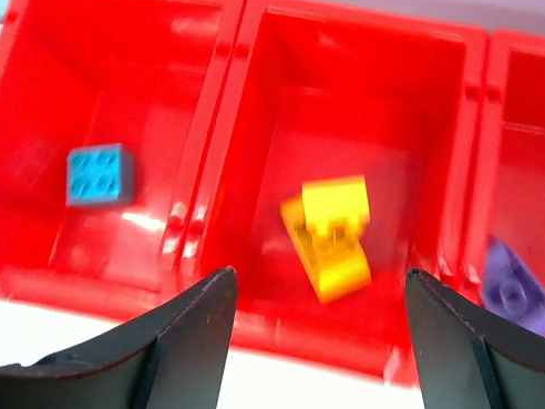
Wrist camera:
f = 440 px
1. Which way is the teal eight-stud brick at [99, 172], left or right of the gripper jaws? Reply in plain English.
To center on the teal eight-stud brick at [99, 172], the arm must translate left.
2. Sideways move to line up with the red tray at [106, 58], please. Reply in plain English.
The side offset from the fingertips to the red tray at [106, 58] works out to 13.8 cm to the left.
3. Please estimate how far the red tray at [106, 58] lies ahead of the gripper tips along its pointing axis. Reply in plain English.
Looking down the gripper's axis, the fingertips are behind the red tray at [106, 58] by 17.7 cm.
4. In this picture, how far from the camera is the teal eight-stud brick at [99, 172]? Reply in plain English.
The camera sees the teal eight-stud brick at [99, 172] at a depth of 26.0 cm.
